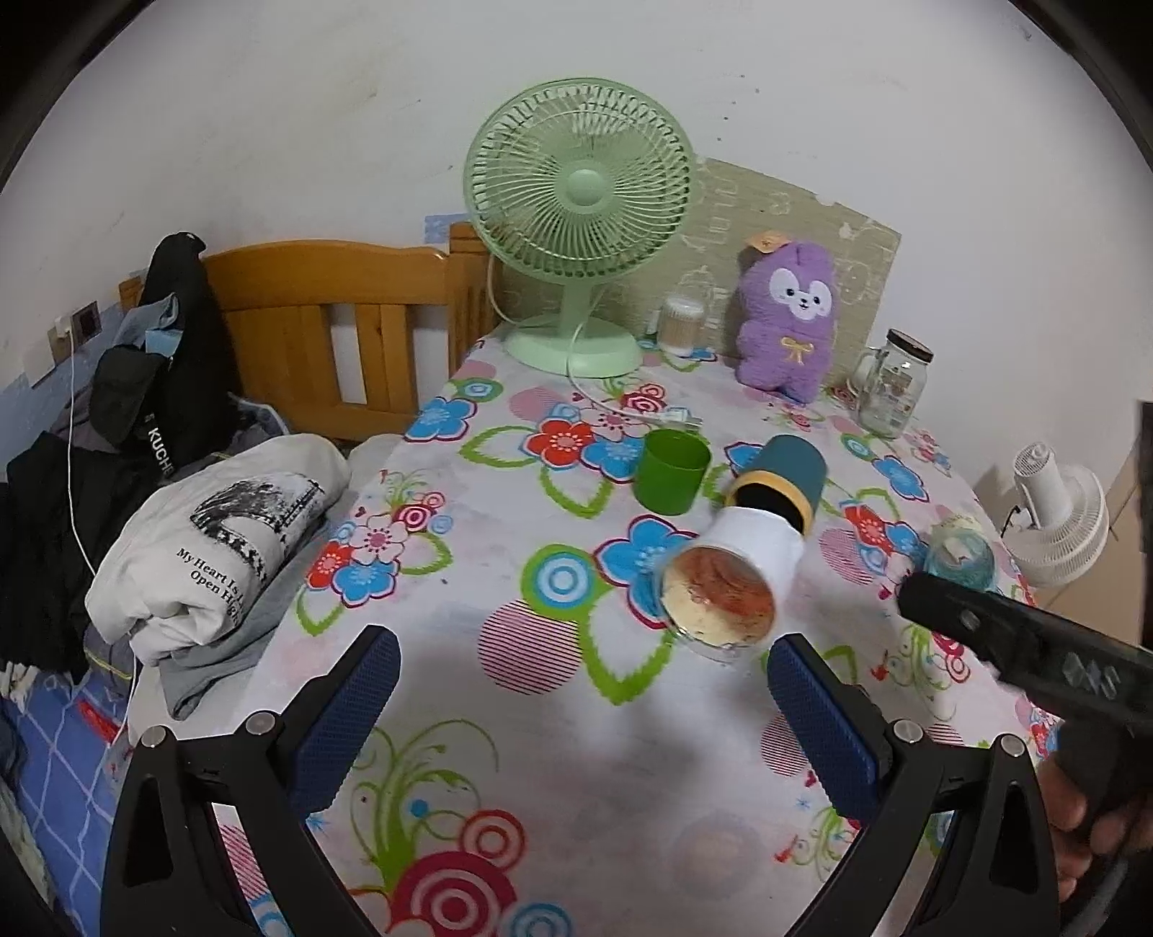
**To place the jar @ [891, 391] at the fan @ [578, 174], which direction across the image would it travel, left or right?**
left

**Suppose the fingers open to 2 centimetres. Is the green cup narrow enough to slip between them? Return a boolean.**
false

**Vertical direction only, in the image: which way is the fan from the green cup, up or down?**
up

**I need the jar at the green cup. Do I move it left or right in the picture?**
left

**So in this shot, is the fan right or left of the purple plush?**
left

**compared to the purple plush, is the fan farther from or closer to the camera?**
closer

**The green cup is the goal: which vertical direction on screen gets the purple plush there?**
down

